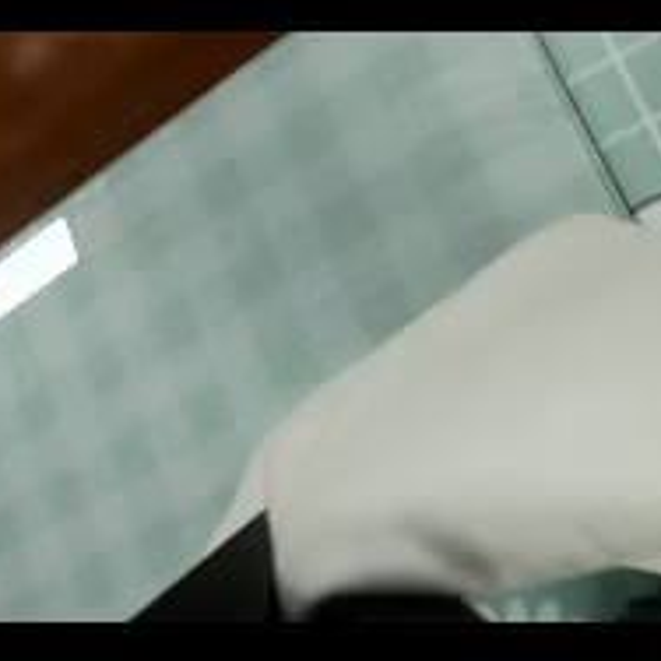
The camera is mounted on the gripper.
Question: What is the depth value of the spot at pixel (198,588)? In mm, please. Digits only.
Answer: 141

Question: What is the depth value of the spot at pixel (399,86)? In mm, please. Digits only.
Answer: 584

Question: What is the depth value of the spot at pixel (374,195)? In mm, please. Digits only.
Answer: 585

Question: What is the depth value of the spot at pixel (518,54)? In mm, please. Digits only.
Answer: 553

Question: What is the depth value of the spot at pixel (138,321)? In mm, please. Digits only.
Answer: 660

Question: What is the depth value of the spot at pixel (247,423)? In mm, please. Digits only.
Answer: 613

